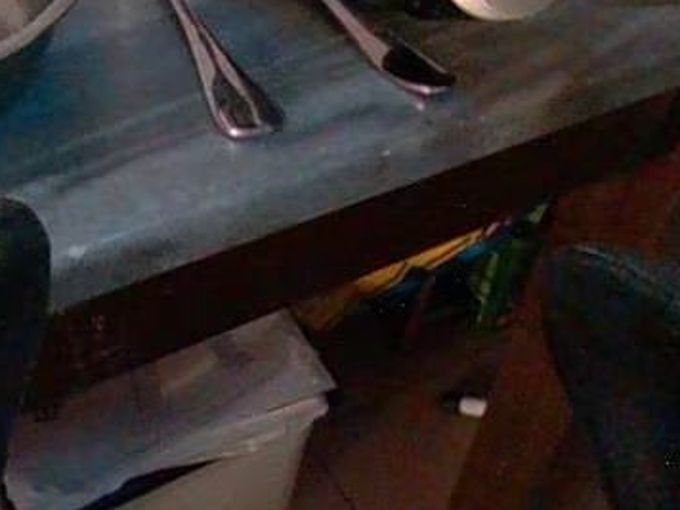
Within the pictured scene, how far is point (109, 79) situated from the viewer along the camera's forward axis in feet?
0.740

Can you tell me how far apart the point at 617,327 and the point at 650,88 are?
20.9 cm

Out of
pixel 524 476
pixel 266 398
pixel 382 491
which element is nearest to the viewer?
pixel 524 476

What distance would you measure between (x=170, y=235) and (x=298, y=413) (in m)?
0.567

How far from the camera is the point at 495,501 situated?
2.173 feet

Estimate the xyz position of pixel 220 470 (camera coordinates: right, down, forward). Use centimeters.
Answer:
(-11.2, 19.9, 72.3)

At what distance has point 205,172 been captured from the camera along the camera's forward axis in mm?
202

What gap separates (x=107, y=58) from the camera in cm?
23.4

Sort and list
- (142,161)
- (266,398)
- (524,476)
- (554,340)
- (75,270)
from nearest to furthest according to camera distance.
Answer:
(554,340)
(75,270)
(142,161)
(524,476)
(266,398)

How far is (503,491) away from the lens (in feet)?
2.129

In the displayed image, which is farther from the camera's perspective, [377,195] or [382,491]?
[382,491]

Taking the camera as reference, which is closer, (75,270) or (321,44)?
(75,270)

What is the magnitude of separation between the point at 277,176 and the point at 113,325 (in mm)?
57

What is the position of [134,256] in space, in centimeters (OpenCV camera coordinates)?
(-5.0, 0.0, 18.3)

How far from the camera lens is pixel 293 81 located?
9.23 inches

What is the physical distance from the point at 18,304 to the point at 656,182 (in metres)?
0.396

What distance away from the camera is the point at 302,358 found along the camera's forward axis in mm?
751

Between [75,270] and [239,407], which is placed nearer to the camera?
[75,270]

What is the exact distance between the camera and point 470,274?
1035 mm

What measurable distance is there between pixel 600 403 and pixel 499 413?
54.0 cm

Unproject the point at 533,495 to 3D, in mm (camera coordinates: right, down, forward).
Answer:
(145, 182, 625)

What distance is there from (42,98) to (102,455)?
499 millimetres

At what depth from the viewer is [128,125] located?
0.694ft
